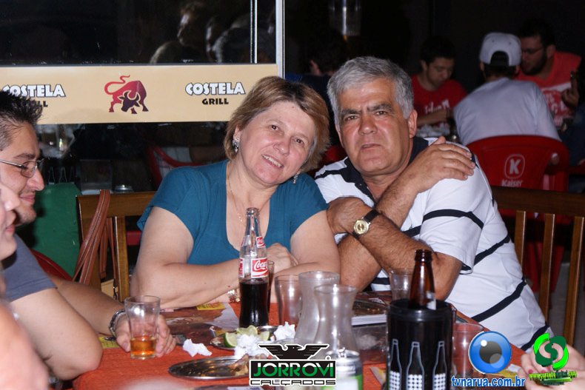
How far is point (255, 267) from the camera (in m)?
3.40
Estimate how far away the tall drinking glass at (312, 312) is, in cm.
334.1
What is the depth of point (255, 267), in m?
3.40
